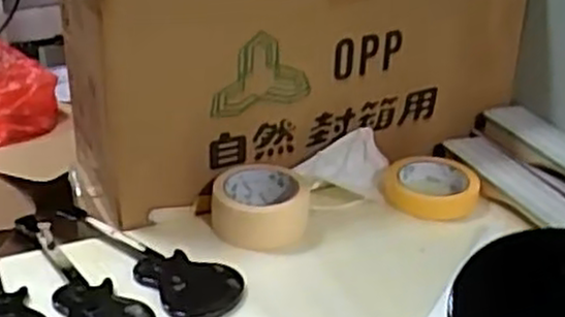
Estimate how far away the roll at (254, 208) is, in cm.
84.9
